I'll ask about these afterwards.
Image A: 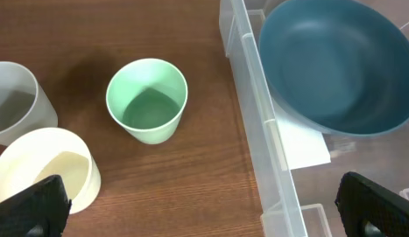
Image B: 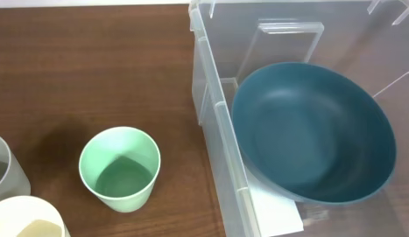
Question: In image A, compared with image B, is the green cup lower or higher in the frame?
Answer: higher

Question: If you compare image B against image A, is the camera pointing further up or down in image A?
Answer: down

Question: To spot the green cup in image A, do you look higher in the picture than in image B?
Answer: yes

